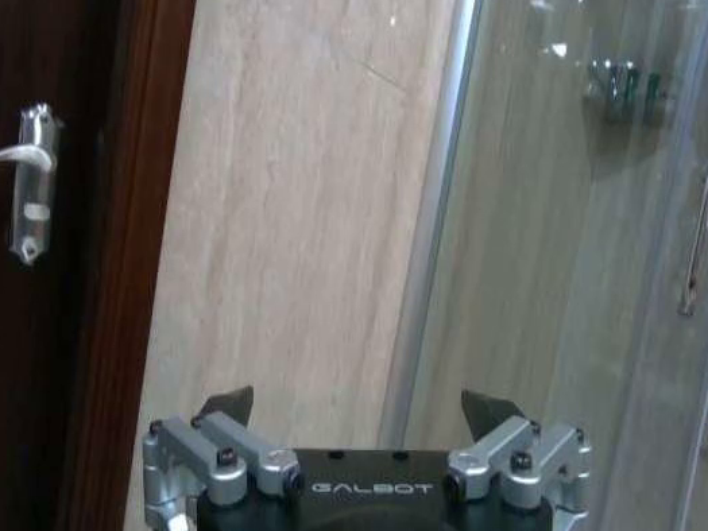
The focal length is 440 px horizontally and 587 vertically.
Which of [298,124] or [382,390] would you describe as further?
[382,390]

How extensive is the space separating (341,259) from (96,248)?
1.231 ft

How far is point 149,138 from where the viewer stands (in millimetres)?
508

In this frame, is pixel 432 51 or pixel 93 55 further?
pixel 432 51

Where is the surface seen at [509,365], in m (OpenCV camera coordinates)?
(0.261, 0.127, 0.754)

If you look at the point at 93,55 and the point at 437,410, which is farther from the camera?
the point at 437,410

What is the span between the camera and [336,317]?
763 millimetres

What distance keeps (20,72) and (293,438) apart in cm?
54.9

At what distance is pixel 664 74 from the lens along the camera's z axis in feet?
2.082

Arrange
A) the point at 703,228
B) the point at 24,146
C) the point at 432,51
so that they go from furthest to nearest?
the point at 432,51 > the point at 703,228 > the point at 24,146

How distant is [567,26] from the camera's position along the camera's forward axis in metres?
0.742

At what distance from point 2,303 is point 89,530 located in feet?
0.773

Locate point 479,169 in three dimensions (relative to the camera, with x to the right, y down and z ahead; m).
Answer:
(0.232, -0.135, 0.821)

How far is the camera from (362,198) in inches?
30.05

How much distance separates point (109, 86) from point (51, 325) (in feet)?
0.793

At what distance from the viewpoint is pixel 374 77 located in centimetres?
74.7

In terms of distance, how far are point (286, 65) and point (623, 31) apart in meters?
0.518

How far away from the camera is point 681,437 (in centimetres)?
60.2

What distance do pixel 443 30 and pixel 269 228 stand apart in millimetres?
458

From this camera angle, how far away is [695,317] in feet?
1.978

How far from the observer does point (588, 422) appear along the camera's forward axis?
2.171ft

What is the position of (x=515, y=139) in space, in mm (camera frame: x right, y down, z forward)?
(285, -168, 783)

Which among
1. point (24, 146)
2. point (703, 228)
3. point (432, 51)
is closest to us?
point (24, 146)
